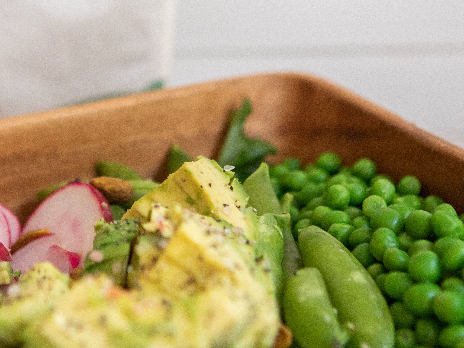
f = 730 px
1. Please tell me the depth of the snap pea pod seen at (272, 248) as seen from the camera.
19.0 centimetres, roughly.
